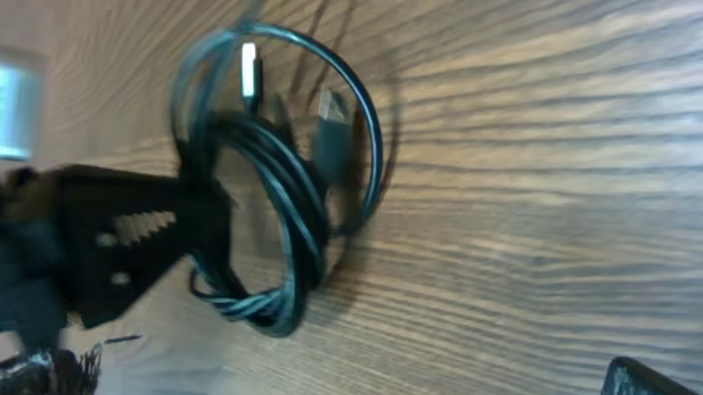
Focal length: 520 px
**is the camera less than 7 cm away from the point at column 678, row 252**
No.

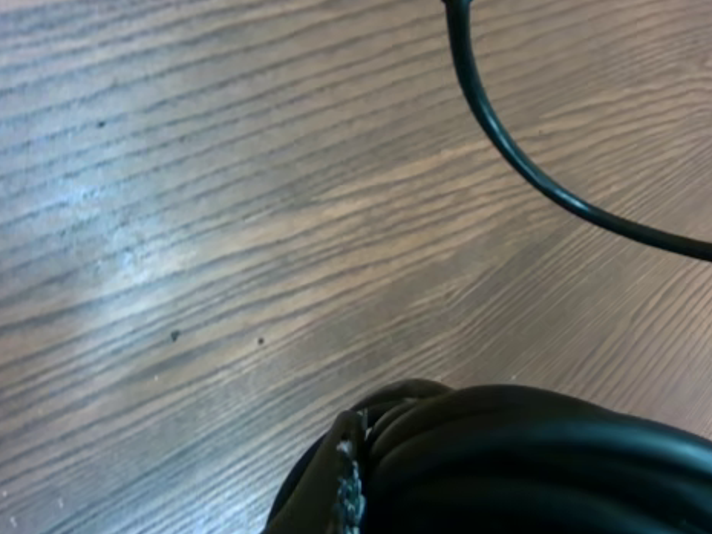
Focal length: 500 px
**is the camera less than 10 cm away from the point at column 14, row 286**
No.

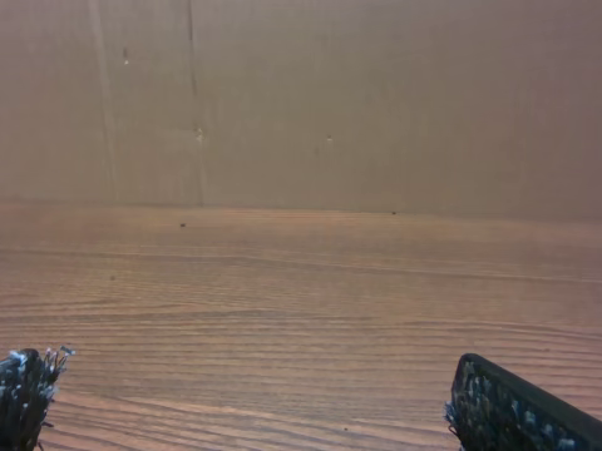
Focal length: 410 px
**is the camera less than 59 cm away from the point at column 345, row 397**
Yes.

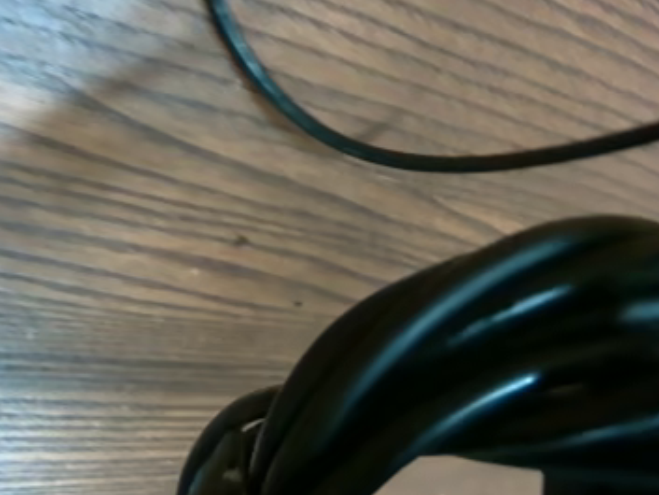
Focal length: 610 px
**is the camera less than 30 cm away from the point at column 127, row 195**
Yes.

